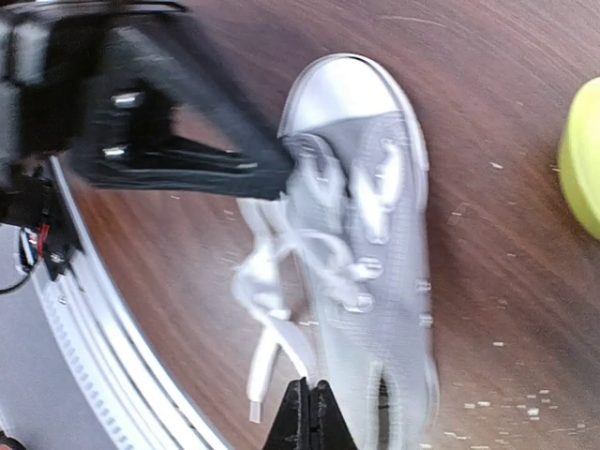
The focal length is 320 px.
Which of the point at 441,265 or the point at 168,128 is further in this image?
the point at 441,265

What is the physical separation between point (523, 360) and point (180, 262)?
261mm

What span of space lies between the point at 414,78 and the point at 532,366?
0.716 feet

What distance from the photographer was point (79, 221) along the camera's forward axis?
0.287 m

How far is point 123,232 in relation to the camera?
26.4cm

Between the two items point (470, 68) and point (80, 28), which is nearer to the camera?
point (80, 28)

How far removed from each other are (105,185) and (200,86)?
53 millimetres

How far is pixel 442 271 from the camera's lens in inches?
7.31

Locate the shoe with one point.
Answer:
[375, 234]

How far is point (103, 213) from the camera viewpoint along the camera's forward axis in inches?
10.91

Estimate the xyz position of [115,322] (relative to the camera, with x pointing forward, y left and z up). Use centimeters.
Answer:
(25.2, 17.7, -9.3)

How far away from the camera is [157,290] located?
243mm

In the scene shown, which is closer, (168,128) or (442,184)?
(168,128)

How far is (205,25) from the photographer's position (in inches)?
10.99

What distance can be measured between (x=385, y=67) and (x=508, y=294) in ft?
0.599

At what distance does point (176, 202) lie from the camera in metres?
0.250

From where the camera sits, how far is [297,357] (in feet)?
0.662

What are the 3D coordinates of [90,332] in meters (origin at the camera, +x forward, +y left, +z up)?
(0.259, 0.217, -0.111)
